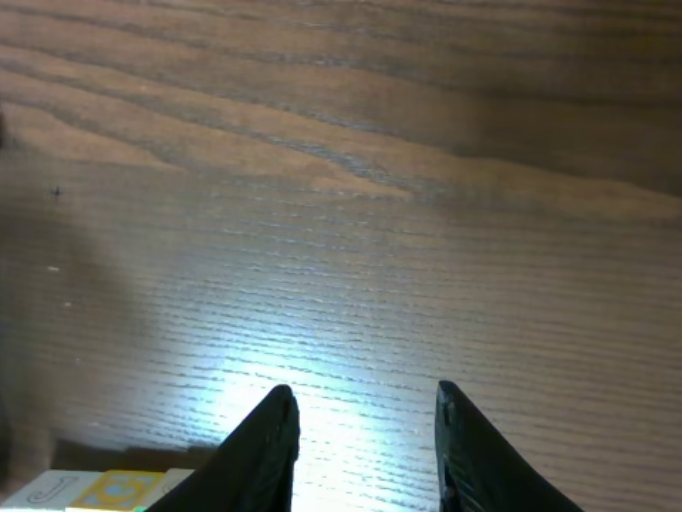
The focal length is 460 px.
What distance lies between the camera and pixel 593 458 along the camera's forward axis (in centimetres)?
19.6

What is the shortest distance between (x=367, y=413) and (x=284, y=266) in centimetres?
7.5

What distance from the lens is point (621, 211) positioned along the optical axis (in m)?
0.187

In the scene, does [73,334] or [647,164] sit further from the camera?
[73,334]

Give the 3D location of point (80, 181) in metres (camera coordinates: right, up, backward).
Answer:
(-0.119, 0.034, -0.214)

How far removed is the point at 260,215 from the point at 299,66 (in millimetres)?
66

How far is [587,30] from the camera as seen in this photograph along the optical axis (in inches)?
7.22

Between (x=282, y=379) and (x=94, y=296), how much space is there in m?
0.096

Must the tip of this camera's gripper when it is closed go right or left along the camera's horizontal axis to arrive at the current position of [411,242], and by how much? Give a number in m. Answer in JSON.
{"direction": "right", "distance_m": 0.027}

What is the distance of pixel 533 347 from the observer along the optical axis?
0.642 ft

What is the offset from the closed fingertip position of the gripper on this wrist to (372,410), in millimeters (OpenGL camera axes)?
(11, -34, -111)

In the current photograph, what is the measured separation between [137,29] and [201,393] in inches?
6.53

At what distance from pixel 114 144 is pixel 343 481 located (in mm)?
185

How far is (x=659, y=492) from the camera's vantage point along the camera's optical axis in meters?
0.194

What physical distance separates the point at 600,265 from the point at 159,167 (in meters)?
0.196

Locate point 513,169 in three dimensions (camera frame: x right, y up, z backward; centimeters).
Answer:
(7.3, 3.6, -19.1)

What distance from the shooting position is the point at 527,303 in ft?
0.638

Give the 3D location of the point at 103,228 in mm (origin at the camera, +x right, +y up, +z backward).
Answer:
(-109, 13, -214)

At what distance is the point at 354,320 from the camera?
0.204 m

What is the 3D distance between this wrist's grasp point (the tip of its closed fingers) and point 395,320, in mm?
109

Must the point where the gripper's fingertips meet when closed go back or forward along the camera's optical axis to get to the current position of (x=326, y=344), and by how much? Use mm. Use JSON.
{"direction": "forward", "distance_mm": 111}

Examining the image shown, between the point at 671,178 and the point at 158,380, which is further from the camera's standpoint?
the point at 158,380

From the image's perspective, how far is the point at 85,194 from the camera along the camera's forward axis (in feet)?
0.702

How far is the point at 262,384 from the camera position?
0.211 metres

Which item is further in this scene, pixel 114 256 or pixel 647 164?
pixel 114 256
